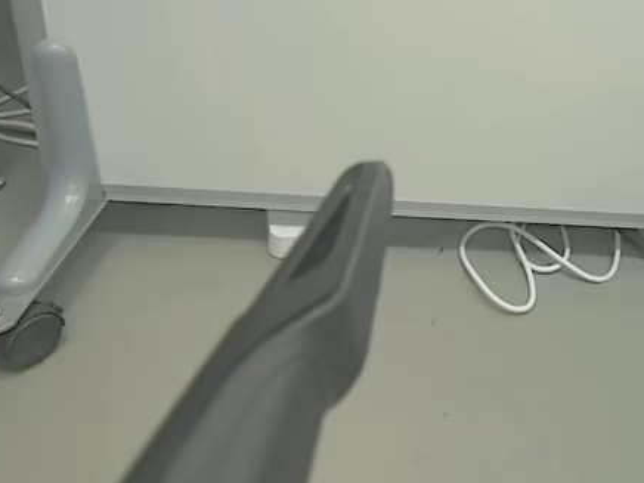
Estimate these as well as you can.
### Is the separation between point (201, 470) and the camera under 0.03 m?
no

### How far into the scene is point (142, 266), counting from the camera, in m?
0.895 m

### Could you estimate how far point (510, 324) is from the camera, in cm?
78.6 cm

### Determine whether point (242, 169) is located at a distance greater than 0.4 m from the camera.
yes

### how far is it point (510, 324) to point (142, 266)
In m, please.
0.408 m

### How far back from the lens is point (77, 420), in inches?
29.0 in

